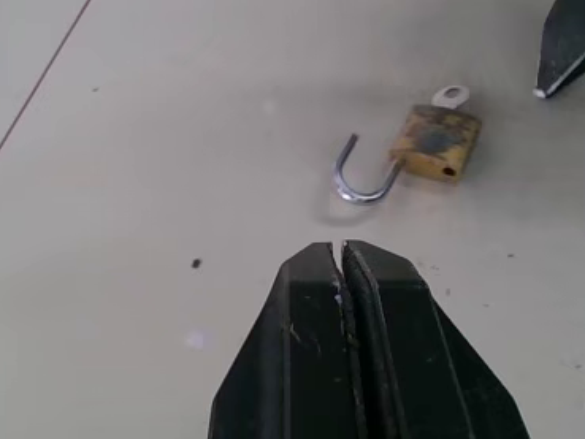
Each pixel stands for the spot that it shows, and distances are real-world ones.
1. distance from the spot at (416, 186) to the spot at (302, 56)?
roughly 7.5 cm
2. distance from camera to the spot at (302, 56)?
roughly 24.0 cm
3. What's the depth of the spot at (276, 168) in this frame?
roughly 21.1 cm
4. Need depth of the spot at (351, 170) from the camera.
roughly 20.7 cm
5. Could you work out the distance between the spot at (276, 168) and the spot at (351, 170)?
roughly 2.5 cm
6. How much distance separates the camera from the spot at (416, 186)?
roughly 19.9 cm
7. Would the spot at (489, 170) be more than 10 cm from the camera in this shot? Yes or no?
yes
